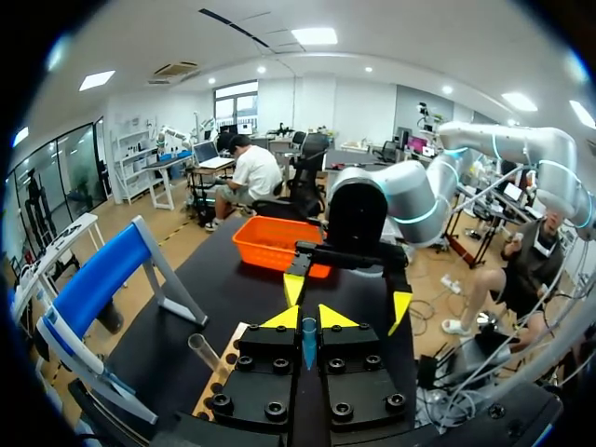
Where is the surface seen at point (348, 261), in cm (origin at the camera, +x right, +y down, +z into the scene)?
(4.8, 3.3, 22.8)

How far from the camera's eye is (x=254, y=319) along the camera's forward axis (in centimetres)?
41.7

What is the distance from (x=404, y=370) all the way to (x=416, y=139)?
535.9 centimetres

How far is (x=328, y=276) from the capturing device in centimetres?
55.7

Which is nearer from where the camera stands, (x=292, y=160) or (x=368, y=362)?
(x=368, y=362)

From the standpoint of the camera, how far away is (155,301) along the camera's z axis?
408mm

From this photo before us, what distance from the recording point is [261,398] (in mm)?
50

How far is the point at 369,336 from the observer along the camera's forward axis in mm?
76

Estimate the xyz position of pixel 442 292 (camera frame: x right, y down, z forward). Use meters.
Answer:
(1.214, 0.538, 1.427)

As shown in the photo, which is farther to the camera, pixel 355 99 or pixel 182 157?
pixel 355 99

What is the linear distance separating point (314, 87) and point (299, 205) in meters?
4.303

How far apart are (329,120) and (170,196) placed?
3919 mm

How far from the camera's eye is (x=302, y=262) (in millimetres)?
206

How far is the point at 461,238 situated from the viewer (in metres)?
2.259

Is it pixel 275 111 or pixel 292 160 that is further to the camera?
pixel 275 111

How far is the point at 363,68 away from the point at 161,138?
395.7cm

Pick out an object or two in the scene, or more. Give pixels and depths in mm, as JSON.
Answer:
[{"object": "tube", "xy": [206, 352], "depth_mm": 171}]

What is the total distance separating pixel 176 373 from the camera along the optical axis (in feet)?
0.858
